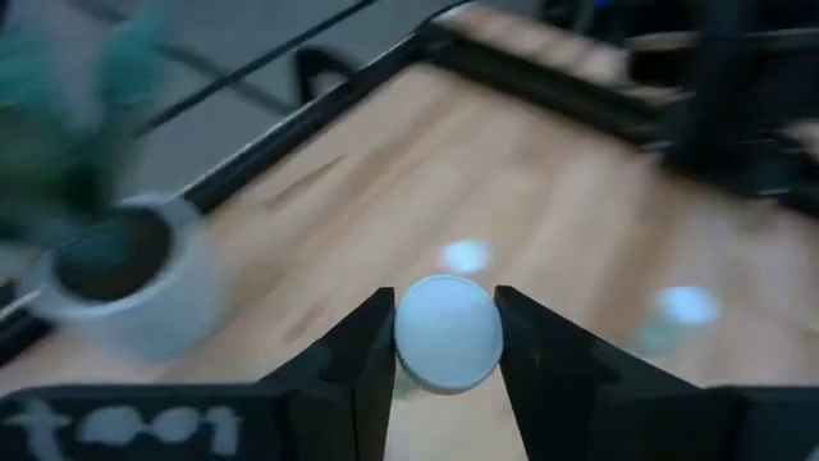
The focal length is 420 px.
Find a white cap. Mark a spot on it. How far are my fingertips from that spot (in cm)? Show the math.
Where the fingertips would meet: at (451, 308), depth ≈ 11.0 cm
White cap: at (448, 318), depth ≈ 9.5 cm
Ahead = object depth − fingertip depth = 9.5 − 11.0 = -1.5 cm
Right of the fingertips ≈ -0.2 cm
Down from the fingertips ≈ 0.0 cm
Straight-line distance = √(ahead² + right² + down²) = √((-1.5)² + (-0.2)² + 0.0²) = 1.5 cm
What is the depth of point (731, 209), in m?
0.403
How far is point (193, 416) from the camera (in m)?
0.035
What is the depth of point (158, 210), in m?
0.284
